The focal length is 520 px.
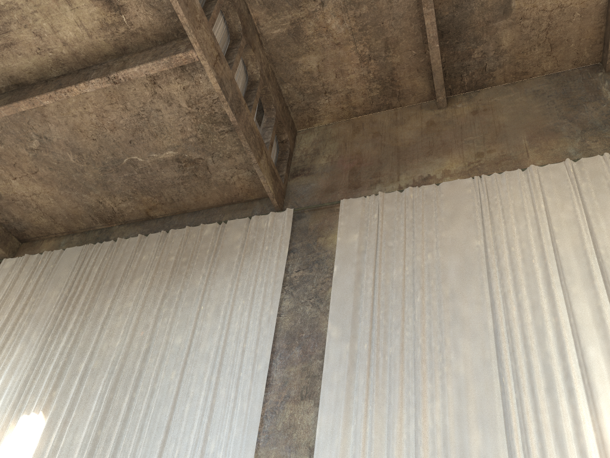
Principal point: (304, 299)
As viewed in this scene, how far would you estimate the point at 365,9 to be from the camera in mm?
10086

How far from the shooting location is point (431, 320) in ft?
26.1

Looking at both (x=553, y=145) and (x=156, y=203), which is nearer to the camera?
(x=553, y=145)

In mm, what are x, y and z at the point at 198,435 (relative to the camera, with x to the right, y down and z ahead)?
(-1649, 2091, 8072)

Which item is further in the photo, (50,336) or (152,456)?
(50,336)

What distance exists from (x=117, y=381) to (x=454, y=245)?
6291mm

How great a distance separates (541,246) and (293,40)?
6475 millimetres

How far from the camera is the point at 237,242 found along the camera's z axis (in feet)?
34.5

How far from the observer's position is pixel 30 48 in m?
9.05

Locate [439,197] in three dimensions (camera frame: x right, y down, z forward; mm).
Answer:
(2421, -1840, 9436)

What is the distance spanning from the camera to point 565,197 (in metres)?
8.52

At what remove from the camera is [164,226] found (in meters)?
11.9

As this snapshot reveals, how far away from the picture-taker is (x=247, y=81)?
35.2 ft

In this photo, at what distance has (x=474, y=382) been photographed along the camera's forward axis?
23.5ft

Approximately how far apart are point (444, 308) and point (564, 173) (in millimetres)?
3288

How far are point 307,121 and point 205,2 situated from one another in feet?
12.1

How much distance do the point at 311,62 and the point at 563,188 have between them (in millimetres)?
5736

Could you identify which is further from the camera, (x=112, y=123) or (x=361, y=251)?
(x=112, y=123)

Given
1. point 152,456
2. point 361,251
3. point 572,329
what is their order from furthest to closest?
point 361,251
point 152,456
point 572,329

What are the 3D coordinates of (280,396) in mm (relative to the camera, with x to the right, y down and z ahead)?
(-388, 1511, 8212)

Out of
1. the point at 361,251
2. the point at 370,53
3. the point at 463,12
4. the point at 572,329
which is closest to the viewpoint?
the point at 572,329

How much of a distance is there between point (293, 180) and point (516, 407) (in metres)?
6.76

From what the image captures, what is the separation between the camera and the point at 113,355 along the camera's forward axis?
9702 millimetres
